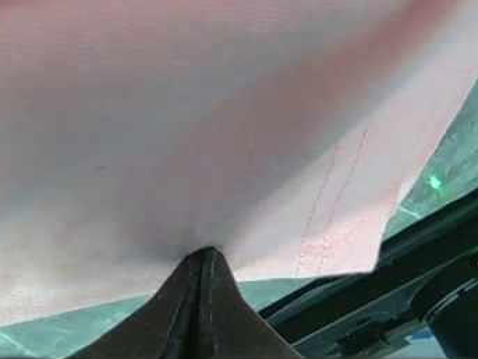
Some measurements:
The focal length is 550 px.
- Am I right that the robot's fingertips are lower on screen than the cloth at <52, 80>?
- Yes.
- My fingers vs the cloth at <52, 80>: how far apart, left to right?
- Left: 0.021 meters.
